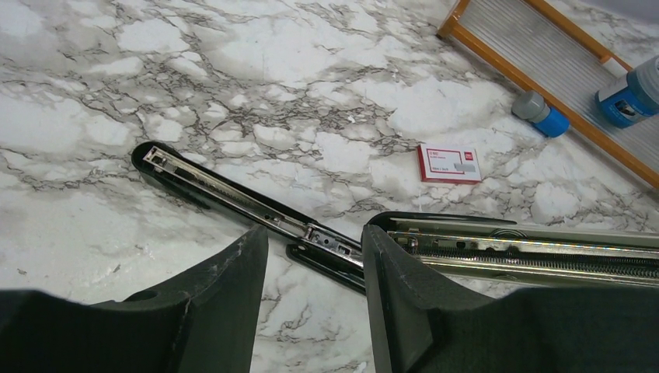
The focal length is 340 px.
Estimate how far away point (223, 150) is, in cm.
29.4
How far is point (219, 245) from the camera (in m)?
0.27
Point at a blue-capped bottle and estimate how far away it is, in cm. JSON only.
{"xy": [629, 93], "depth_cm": 41.8}
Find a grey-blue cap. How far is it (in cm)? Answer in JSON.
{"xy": [541, 113], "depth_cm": 40.4}
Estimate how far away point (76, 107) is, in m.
0.27
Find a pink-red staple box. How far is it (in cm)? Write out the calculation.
Pixel: (448, 162)
Opposite edges: (449, 183), (450, 148)
Size in the image = √((450 − 449)² + (183 − 148)²) = 35 px
Real size ≈ 3.9 cm
Depth = focal length × real size / size in the image = 340 × 3.9 / 35 = 37.9 cm
